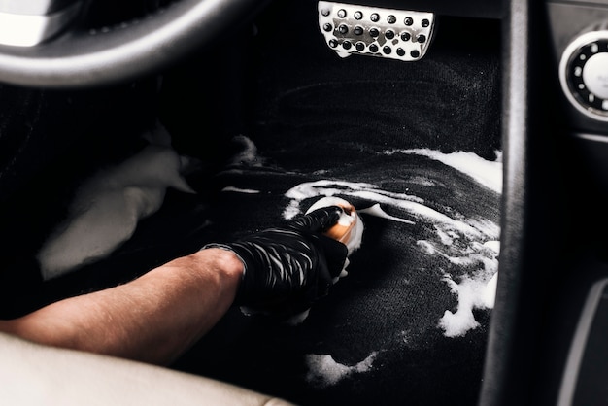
Query: The black latex glove: more than 60 cm from the lens or not? (yes/no)
Result: Yes.
Query: the depth at the spot at pixel (578, 8)?
Result: 72.8 cm.
Query: Guess how far the spot at pixel (512, 79) is from the lens.
Result: 73.1 cm.
Query: Depth of the spot at pixel (82, 218) from the viewer?
Result: 124.2 cm.
Query: So how far away from us is the spot at pixel (335, 66) in this picture?
Result: 127.0 cm.
